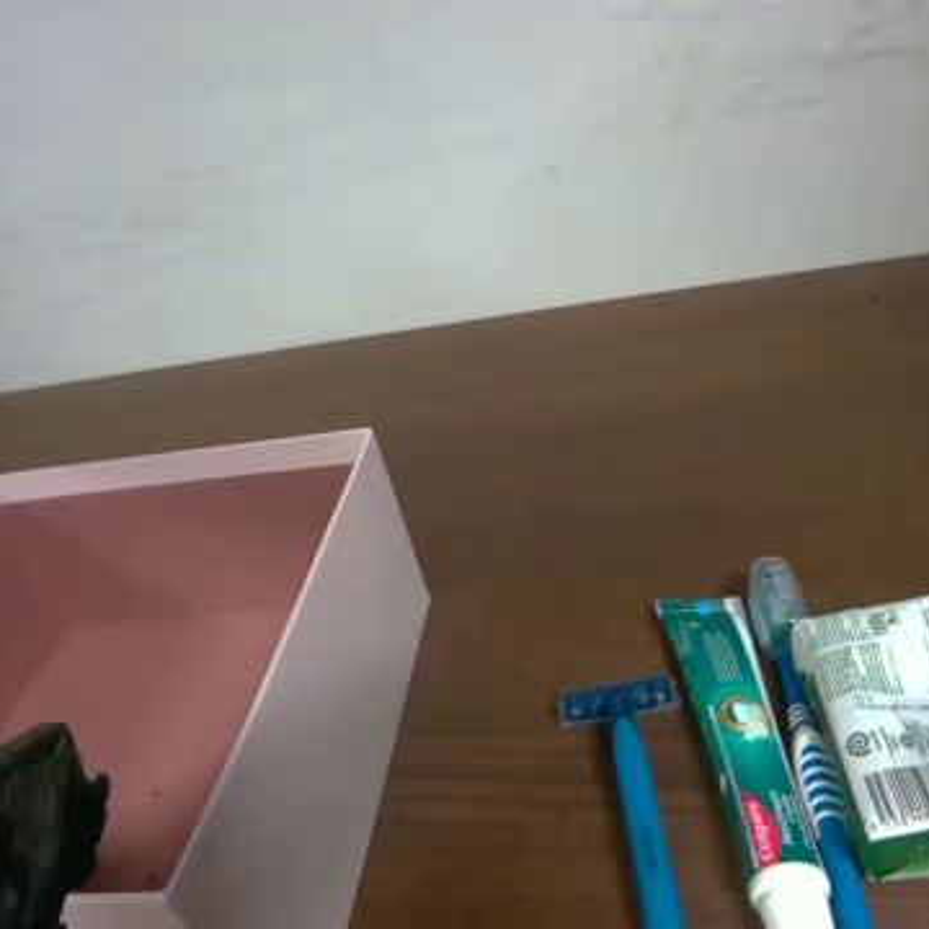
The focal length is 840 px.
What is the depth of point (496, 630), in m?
0.355
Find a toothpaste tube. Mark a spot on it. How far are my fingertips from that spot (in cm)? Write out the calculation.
Where the fingertips would meet: at (484, 769), depth ~ 9.5 cm
Toothpaste tube: at (788, 886), depth ~ 22.0 cm
Ahead = object depth - fingertip depth = 22.0 - 9.5 = 12.5 cm
Right of the fingertips ~ 8.0 cm
Down from the fingertips ~ 7.7 cm
Straight-line distance = sqrt(ahead**2 + right**2 + down**2) = sqrt(12.5**2 + 8.0**2 + 7.7**2) = 16.7 cm
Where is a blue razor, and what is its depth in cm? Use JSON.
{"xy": [599, 705], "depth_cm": 29.9}
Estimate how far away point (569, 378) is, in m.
0.530
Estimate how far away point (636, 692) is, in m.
0.298
